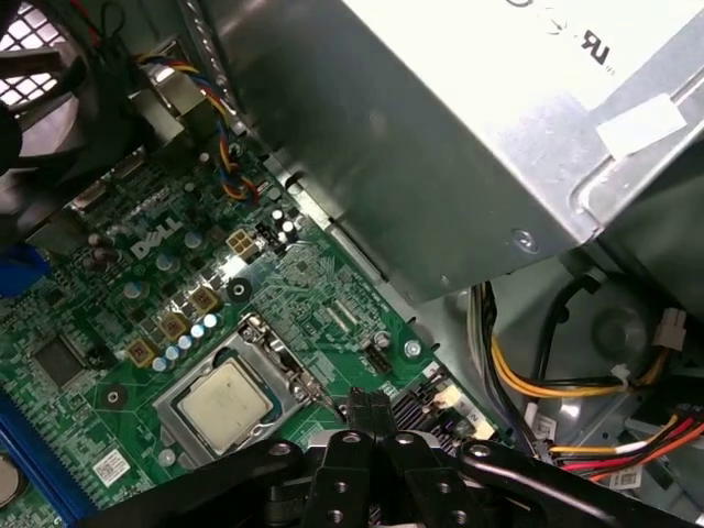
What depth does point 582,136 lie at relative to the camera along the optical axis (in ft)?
0.248

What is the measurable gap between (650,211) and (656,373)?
0.080 metres

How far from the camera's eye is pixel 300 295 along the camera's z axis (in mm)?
212

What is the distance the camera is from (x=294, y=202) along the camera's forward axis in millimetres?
218

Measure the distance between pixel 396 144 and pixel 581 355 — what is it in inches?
7.05

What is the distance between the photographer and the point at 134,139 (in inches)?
6.24

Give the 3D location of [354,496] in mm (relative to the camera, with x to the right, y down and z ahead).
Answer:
(1, 41, 80)

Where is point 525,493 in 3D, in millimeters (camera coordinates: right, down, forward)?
(37, 46, 90)

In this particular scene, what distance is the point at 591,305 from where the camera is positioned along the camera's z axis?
0.228 metres

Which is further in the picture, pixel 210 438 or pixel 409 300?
pixel 409 300

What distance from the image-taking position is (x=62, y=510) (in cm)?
18.2

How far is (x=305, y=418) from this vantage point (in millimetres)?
202

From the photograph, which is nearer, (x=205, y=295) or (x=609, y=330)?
(x=205, y=295)

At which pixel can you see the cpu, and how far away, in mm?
(226, 406), 196 mm

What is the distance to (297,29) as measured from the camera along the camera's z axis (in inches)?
4.04

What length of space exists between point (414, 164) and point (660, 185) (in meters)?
0.133

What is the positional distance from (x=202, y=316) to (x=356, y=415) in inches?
4.06

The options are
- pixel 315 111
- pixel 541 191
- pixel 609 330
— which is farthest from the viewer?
pixel 609 330
